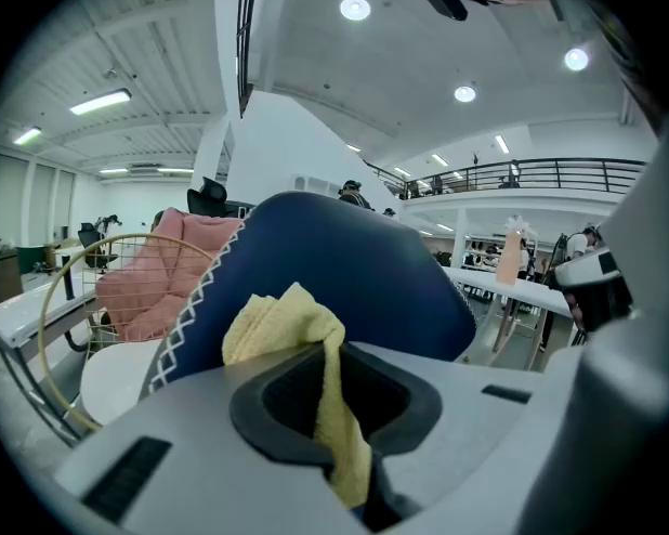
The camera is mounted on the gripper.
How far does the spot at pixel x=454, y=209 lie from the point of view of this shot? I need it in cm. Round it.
Close to 444cm.
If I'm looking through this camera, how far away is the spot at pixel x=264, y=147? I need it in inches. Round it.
About 93in from the camera.
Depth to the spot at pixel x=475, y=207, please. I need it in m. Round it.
3.75m.
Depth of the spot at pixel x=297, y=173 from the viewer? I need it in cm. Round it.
About 263cm.
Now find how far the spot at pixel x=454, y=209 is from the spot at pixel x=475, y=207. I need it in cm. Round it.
The distance is about 75cm.
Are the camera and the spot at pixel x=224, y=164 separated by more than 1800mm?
yes
